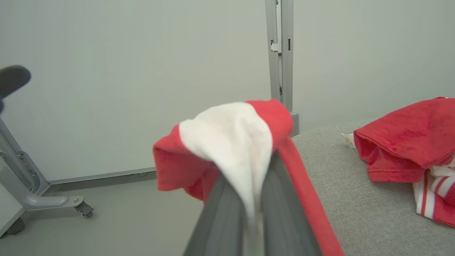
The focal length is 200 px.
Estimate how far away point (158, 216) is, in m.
0.666
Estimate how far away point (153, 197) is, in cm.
74.1
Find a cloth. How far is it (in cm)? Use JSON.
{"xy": [432, 146], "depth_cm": 20.6}
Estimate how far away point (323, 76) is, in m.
0.689
